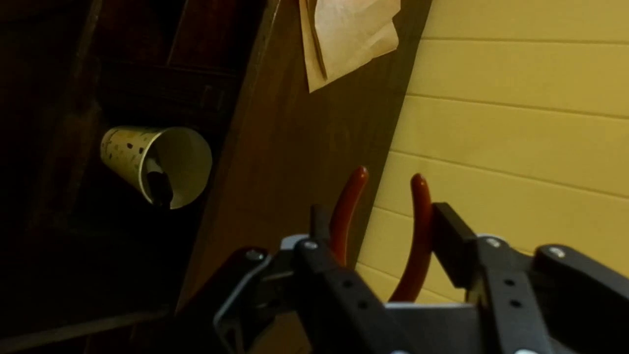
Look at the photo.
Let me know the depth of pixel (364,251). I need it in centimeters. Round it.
approx. 51 centimeters
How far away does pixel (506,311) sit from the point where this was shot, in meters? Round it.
approx. 0.08 meters
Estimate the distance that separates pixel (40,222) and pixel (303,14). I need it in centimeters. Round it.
approx. 35 centimeters
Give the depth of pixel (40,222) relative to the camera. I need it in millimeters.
approx. 386 millimeters
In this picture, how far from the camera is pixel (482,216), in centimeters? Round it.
approx. 45 centimeters
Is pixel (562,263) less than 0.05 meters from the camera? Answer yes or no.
no
